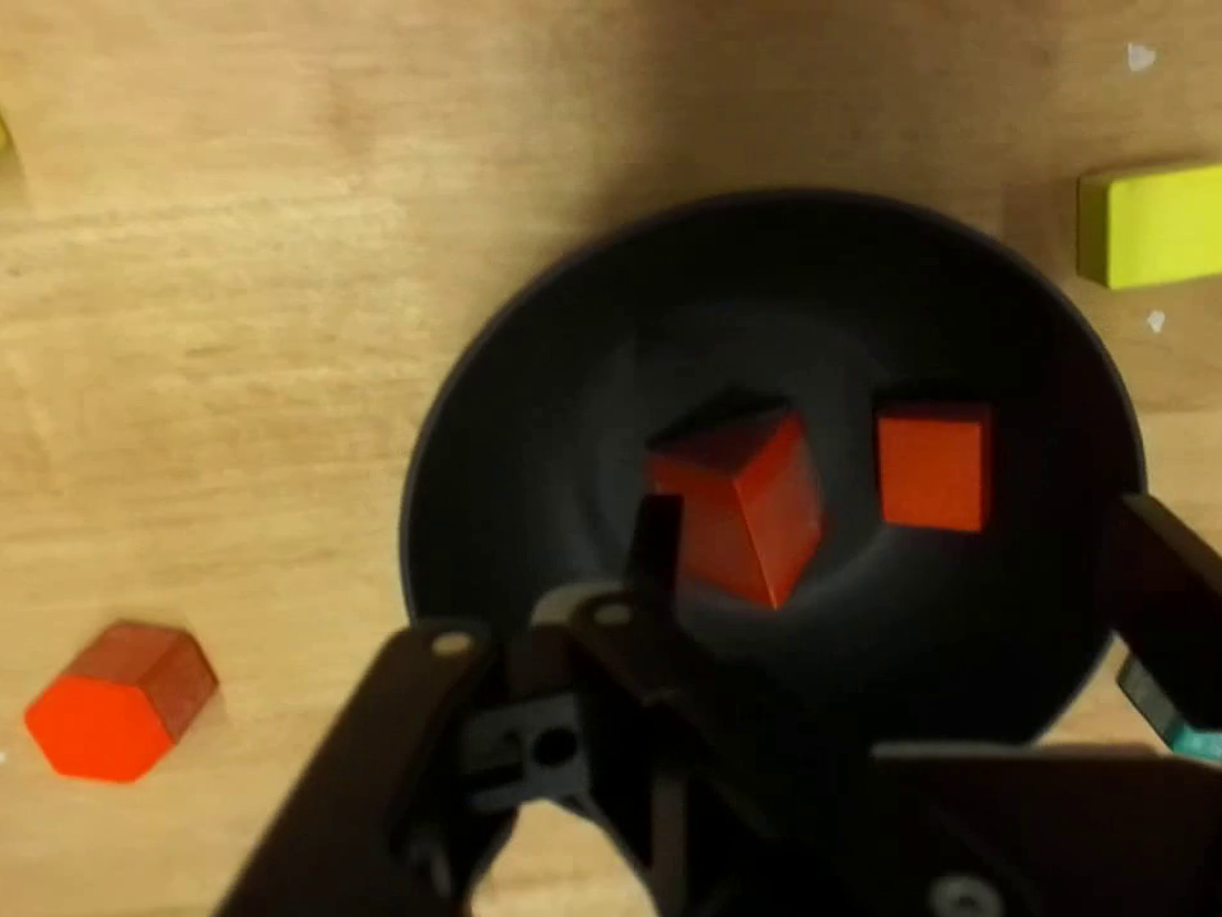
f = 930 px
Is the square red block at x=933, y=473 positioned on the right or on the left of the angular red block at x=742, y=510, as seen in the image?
Right.
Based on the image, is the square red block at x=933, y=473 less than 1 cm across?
No.
